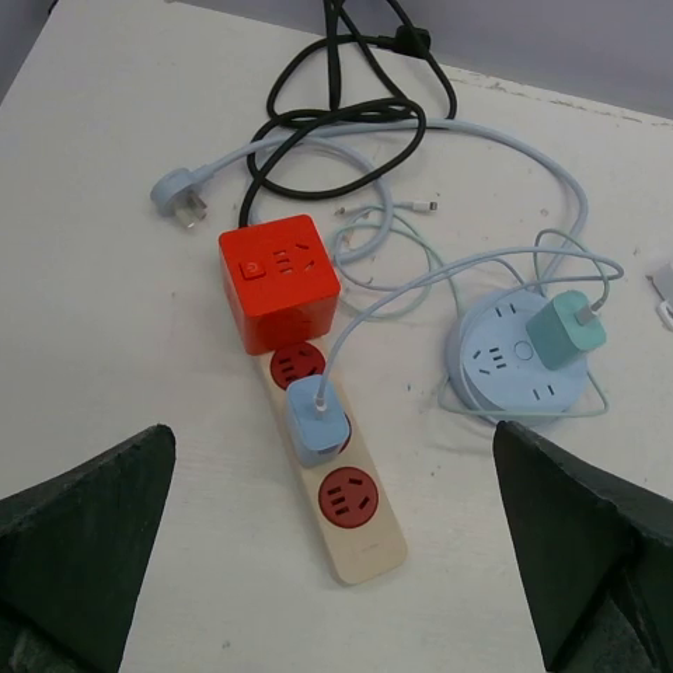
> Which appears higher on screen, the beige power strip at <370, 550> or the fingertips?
The fingertips.
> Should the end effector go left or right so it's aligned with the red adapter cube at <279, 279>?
Left.
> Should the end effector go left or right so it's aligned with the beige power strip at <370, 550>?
Right.
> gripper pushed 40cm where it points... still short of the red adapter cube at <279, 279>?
No.
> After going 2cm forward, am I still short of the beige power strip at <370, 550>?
Yes.
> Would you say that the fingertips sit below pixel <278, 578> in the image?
No.
